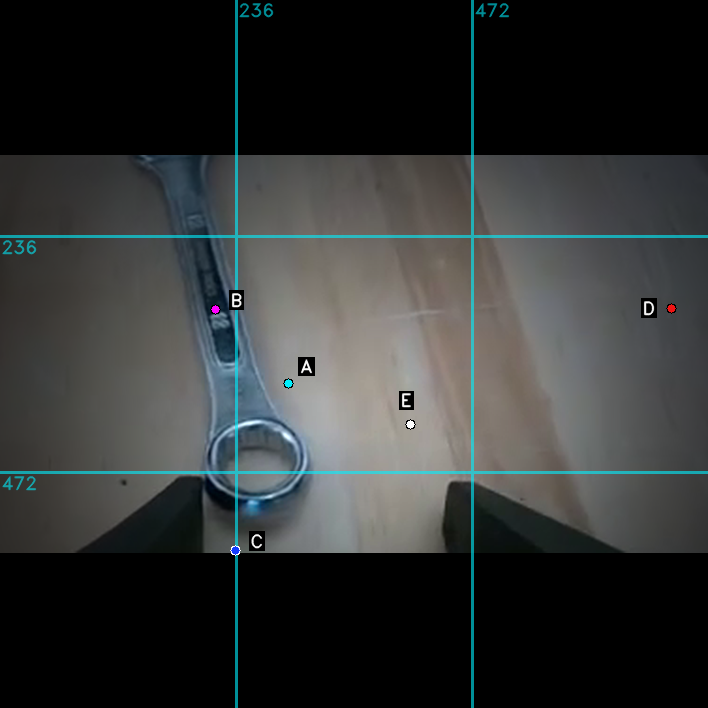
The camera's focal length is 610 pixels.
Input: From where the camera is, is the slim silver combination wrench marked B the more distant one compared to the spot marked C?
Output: Yes
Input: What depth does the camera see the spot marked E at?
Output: Approx. 12.3cm
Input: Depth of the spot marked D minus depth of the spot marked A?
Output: Approx. 2.3cm
